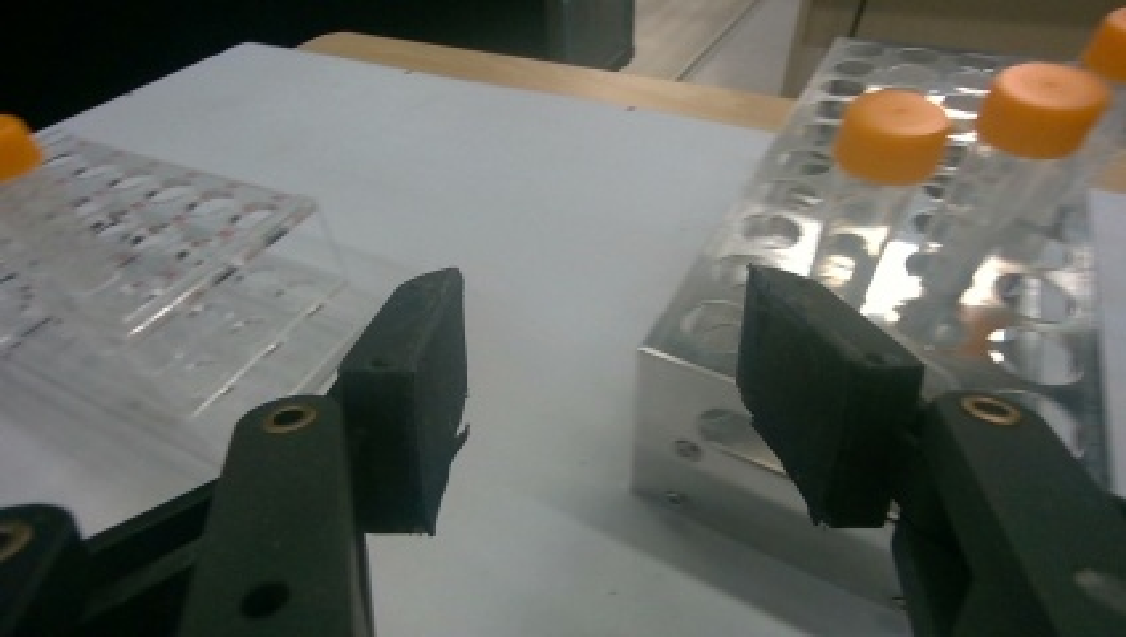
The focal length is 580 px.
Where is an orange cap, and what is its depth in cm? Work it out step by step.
Pixel: (888, 144)
Edges: (843, 120), (941, 153)
Size in the image = √((941 - 843)² + (153 - 120)²) = 103 px
Physical size ≈ 2.0 cm
Distance from the camera = focal length · physical size / size in the image = 580 · 2.0 / 103 = 11.3 cm
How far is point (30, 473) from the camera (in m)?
0.220
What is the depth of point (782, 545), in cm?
17.5
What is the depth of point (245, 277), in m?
0.247
